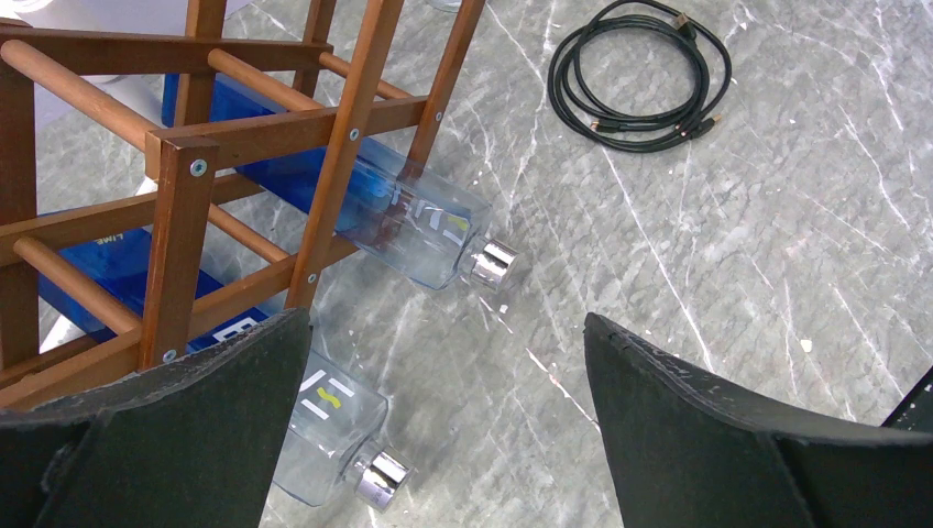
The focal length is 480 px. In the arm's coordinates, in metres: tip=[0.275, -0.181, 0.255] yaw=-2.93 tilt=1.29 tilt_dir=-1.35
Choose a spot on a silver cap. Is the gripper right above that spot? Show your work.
Silver cap: pixel (386, 473)
Going straight down, the gripper lands at: (469, 409)
Gap right in the image: about -0.048 m
Gap up in the image: about -0.046 m
Image right, in the arm's axes = (cos(yaw), sin(yaw)) = (cos(-2.93), sin(-2.93)) = (-0.978, -0.210)
Image up, in the arm's axes = (-sin(yaw), cos(yaw)) = (0.210, -0.978)
Move = gap right * image right + gap up * image up = -0.048 * (-0.978, -0.210) + (-0.046) * (0.210, -0.978) = (0.037, 0.055) m
New position = tip + move = (0.275, -0.181) + (0.037, 0.055) = (0.312, -0.126) m
Length of the move = sqrt(0.037^2 + 0.055^2) = 0.066 m
Lined up (within 0.02 m)? 0.066 >= 0.02, so no
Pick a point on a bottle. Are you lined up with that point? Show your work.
Bottle: pixel (335, 455)
Going straight down, the gripper lands at: (469, 409)
Gap right in the image: about -0.073 m
Gap up in the image: about -0.037 m
Image right, in the arm's axes = (cos(yaw), sin(yaw)) = (cos(-2.93), sin(-2.93)) = (-0.978, -0.210)
Image up, in the arm's axes = (-sin(yaw), cos(yaw)) = (0.210, -0.978)
Move = gap right * image right + gap up * image up = -0.073 * (-0.978, -0.210) + (-0.037) * (0.210, -0.978) = (0.064, 0.052) m
New position = tip + move = (0.275, -0.181) + (0.064, 0.052) = (0.339, -0.129) m
Length of the move = sqrt(0.064^2 + 0.052^2) = 0.082 m
Lined up (within 0.02 m)? 0.082 >= 0.02, so no
